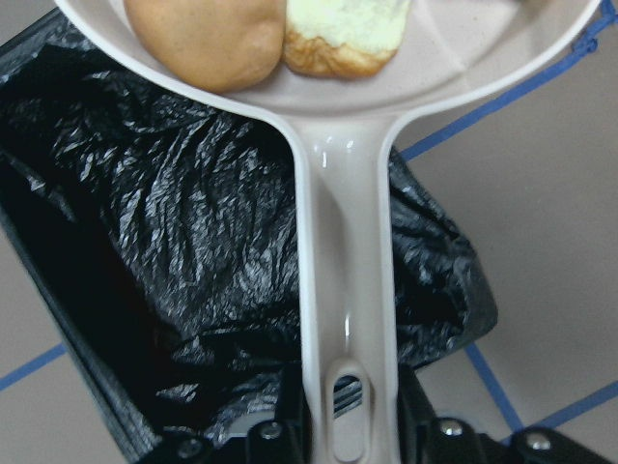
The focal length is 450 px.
From where the picture was taken, the spot at pixel [495, 76] is about 18 cm away.
The nearer to the camera, of the spot at pixel [188, 367] and the spot at pixel [273, 432], is the spot at pixel [273, 432].
The direct distance between the spot at pixel [388, 443] and the spot at pixel [495, 76] works out to 15 cm.
Of the spot at pixel [548, 145] and the spot at pixel [388, 443], the one farther from the camera is the spot at pixel [548, 145].
The spot at pixel [187, 412] sits 32 cm from the camera.
In this image, the depth of the spot at pixel [336, 349] is roughly 15 cm.
Going straight from the spot at pixel [336, 349] to the spot at pixel [187, 412] covers 22 cm.
As the crow flies, the spot at pixel [273, 432] to the spot at pixel [188, 367] is 24 cm.
